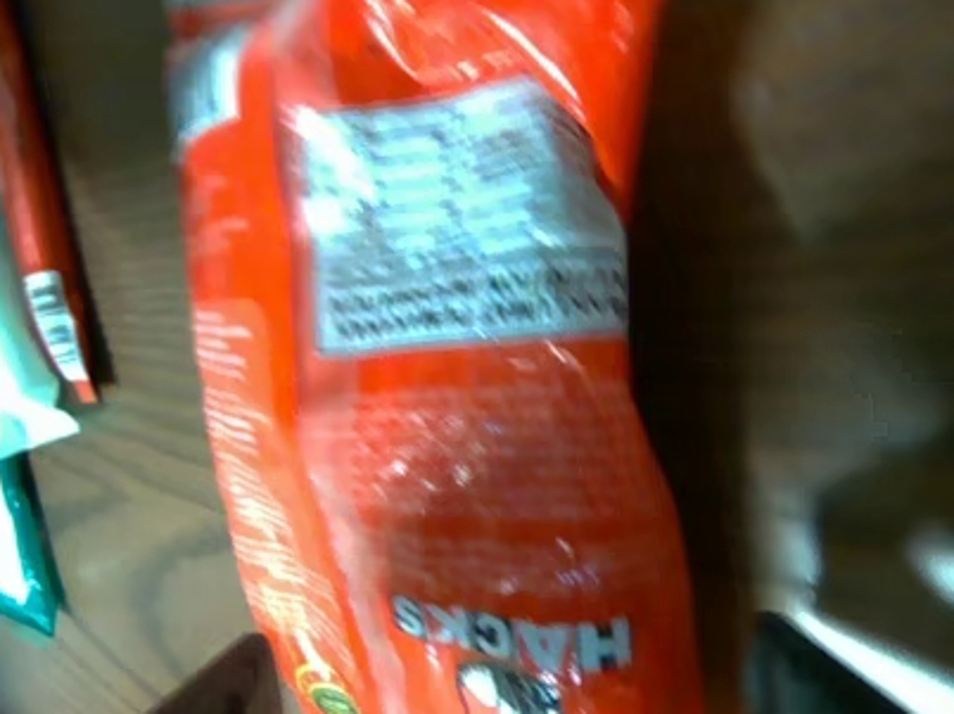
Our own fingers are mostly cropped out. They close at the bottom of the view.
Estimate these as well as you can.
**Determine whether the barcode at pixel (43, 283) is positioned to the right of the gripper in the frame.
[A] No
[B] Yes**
A

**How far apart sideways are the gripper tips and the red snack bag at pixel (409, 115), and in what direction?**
Left 0.4 inches

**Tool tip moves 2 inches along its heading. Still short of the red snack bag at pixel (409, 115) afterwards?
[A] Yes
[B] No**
B

